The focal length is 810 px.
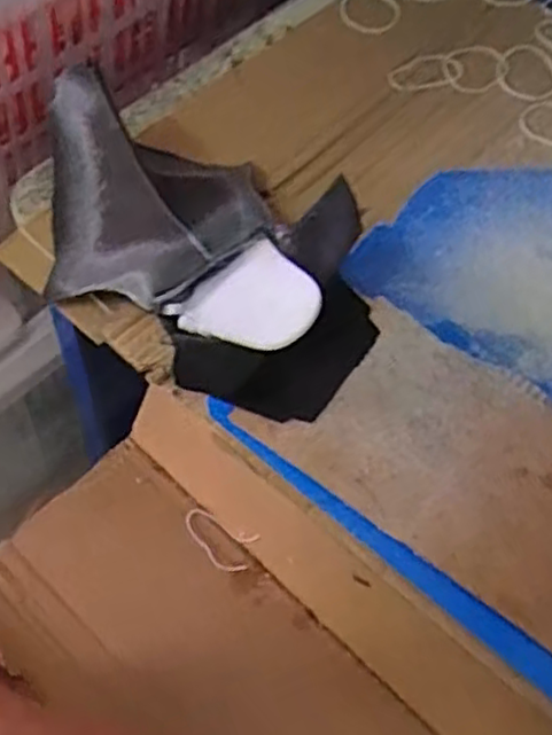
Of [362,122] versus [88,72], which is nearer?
[88,72]

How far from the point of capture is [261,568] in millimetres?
519

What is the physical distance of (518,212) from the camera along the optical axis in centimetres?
56.6

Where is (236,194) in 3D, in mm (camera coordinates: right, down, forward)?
(-25, -108, 511)

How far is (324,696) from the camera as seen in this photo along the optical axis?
477mm

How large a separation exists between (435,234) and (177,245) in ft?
0.581

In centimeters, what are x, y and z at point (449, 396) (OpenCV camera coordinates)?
(10.3, 1.7, 48.8)

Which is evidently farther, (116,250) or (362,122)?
(362,122)

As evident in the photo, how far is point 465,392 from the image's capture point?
19.30 inches

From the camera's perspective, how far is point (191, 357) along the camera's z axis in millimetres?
448

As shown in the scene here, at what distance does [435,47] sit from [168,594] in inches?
18.38

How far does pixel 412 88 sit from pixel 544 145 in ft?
0.351

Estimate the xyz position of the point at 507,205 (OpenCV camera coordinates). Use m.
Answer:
(0.158, -0.110, 0.569)

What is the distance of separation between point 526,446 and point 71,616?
0.963ft

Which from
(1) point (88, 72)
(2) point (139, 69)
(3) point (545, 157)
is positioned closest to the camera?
(1) point (88, 72)

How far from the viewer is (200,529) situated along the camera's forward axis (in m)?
0.524

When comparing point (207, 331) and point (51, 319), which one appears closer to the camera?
point (207, 331)

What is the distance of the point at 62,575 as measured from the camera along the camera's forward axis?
0.500 meters

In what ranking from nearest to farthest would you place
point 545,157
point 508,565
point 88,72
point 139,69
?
point 508,565, point 88,72, point 545,157, point 139,69

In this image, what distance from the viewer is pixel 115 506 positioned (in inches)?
20.73

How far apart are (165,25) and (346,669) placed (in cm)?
56.6

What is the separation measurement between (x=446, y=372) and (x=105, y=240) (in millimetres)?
226

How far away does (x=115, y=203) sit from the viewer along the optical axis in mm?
509
